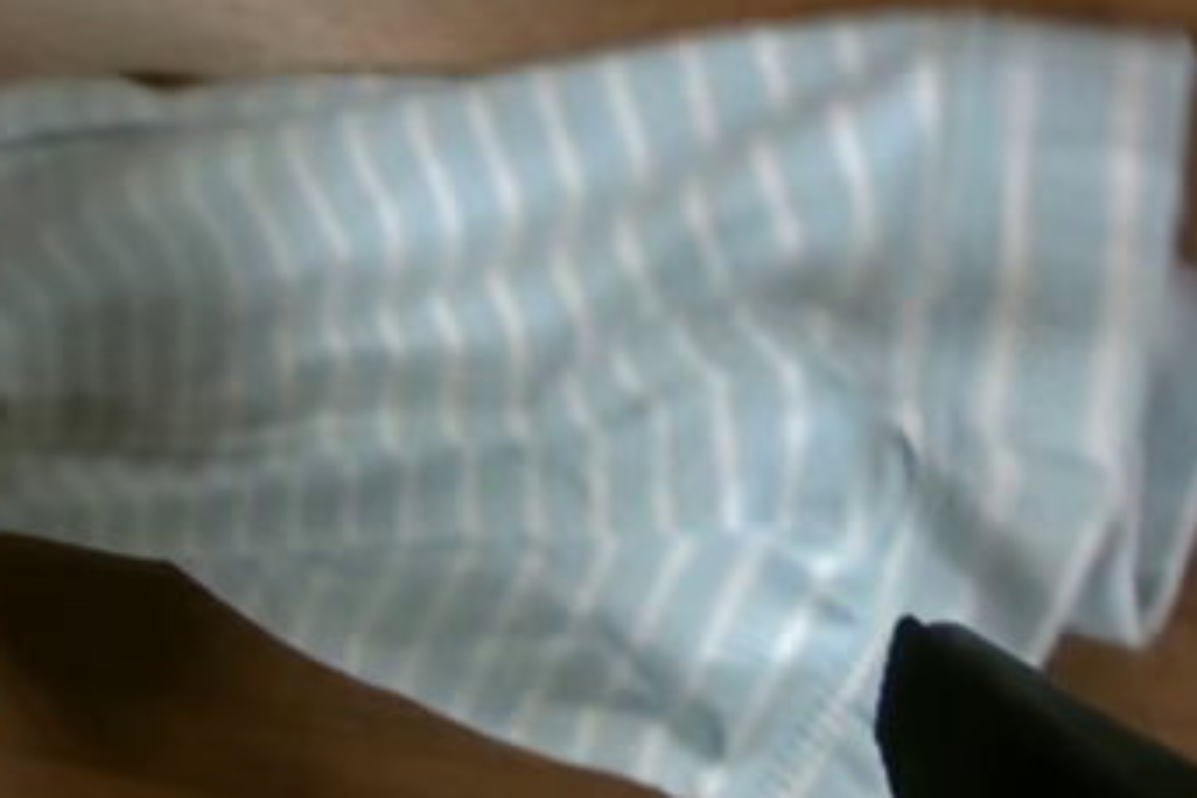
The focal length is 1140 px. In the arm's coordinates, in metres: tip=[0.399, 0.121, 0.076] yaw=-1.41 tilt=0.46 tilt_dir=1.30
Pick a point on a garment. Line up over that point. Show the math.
Garment: pixel (607, 372)
Going straight down, the gripper lands at: (656, 390)
Error right in the image ~ -0.007 m
Error up in the image ~ 0.001 m
Image right, in the arm's axes = (cos(yaw), sin(yaw)) = (cos(-1.41), sin(-1.41)) = (0.160, -0.987)
Image up, in the arm's axes = (-sin(yaw), cos(yaw)) = (0.987, 0.160)
Move = error right * image right + error up * image up = -0.007 * (0.160, -0.987) + 0.001 * (0.987, 0.160) = (0.000, 0.007) m
Goal = tip + move = (0.399, 0.121) + (0.000, 0.007) = (0.399, 0.128) m
Distance to move = sqrt(0.000**2 + 0.007**2) = 0.007 m
Already lined up (within 0.02 m)? 0.007 < 0.02, so yes
